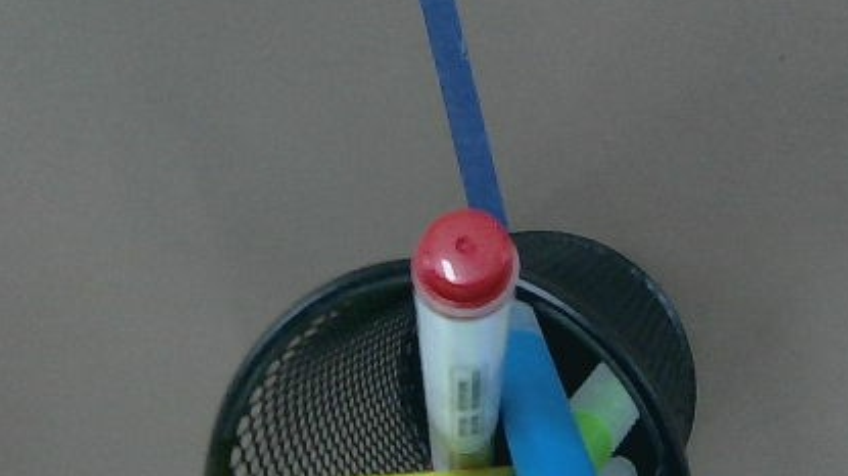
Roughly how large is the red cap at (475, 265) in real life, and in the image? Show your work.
True size ≈ 1.5 cm
Edge pixels: (421, 238), (511, 283)
Size in pixels = √((511 − 421)² + (283 − 238)²) = 101 px
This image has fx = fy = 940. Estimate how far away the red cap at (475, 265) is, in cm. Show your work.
Distance from the camera = focal length × true size / size in pixels = 940 × 1.5 / 101 = 14.0 cm
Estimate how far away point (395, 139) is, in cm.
27.0
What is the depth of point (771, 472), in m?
0.25
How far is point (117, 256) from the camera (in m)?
0.29
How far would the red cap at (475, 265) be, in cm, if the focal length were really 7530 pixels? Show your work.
Distance from the camera = focal length × true size / size in pixels = 7530 × 1.5 / 101 = 111.8 cm
